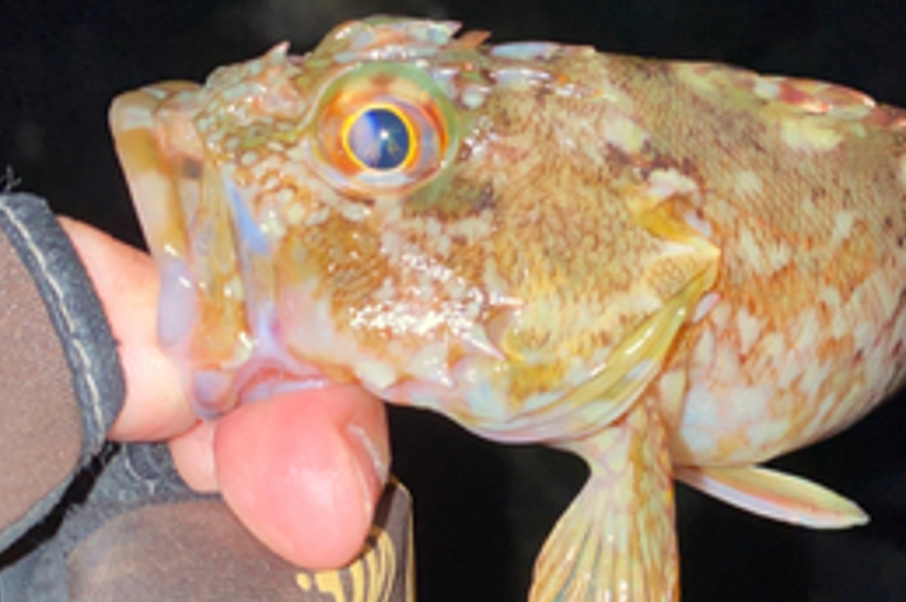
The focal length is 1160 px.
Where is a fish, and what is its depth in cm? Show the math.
Pixel: (561, 285)
Opposite edges: (120, 145), (890, 390)
Apparent span = √((890 - 120)² + (390 - 145)²) = 808 px
True span ≈ 8.3 cm
Depth = focal length × true span / apparent span = 1160 × 8.3 / 808 = 11.9 cm
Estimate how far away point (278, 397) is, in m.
0.114
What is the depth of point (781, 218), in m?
0.128
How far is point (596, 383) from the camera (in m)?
0.118
